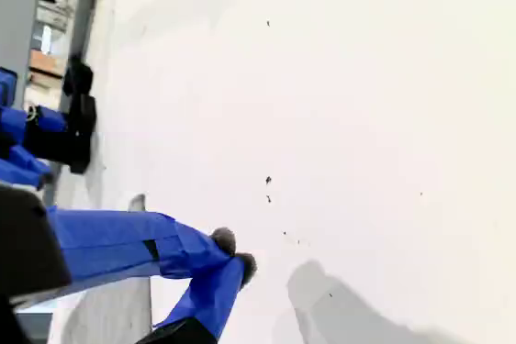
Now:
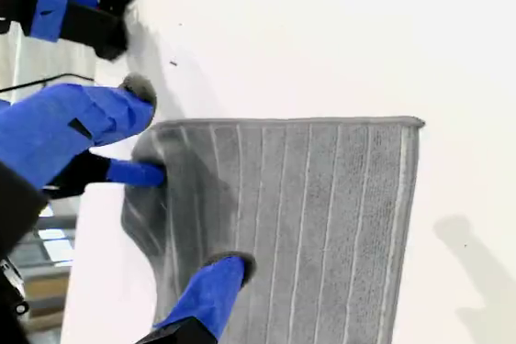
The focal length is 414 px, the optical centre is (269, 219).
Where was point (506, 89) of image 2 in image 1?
[231, 132]
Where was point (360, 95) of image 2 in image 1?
[170, 162]
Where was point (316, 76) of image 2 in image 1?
[153, 153]
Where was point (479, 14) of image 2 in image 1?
[220, 75]
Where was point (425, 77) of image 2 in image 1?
[197, 136]
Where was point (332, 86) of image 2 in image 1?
[159, 159]
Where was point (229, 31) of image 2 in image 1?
[122, 131]
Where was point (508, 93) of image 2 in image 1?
[231, 135]
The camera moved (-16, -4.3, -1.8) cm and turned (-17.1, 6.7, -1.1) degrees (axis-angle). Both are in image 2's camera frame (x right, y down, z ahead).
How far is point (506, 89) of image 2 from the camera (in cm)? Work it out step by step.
In image 1: (231, 132)
Lens distortion: small
Corrected for the turn = (231, 132) rotated by (17.1, -6.7, 1.1) degrees = (177, -15)
Disparity in x = 177 - 506 = -329 px
Pixels from centre = 177 - 269 = -92 px
Depth = (focal length * move right - pixels from centre * move ahead) / disparity = (414 * (-16) - (-92) * (-1.8)) / (-329) = (-6624 - 165.6) / (-329) = -6789.6 / (-329) = 20.6 cm
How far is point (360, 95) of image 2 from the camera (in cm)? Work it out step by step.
In image 1: (170, 162)
Lens distortion: small
Corrected for the turn = (170, 162) rotated by (17.1, -6.7, 1.1) degrees = (107, 19)
Disparity in x = 107 - 360 = -253 px
Pixels from centre = 107 - 269 = -162 px
Depth = (focal length * move right - pixels from centre * move ahead) / disparity = (414 * (-16) - (-162) * (-1.8)) / (-253) = (-6624 - 291.6) / (-253) = -6915.6 / (-253) = 27.3 cm
